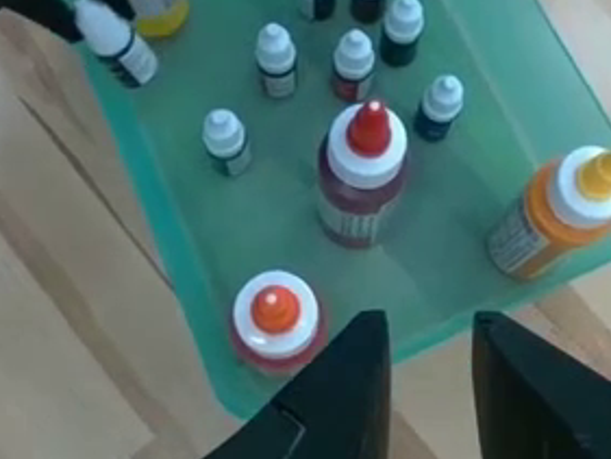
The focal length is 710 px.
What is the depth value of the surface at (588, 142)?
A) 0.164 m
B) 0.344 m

B) 0.344 m

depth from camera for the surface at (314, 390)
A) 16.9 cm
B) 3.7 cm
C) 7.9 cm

C) 7.9 cm

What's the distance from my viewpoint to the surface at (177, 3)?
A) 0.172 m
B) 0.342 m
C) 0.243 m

B) 0.342 m

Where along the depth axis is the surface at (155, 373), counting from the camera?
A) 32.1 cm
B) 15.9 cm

A) 32.1 cm

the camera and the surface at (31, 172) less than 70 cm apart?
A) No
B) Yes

B) Yes

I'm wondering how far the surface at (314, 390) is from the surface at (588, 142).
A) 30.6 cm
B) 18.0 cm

A) 30.6 cm

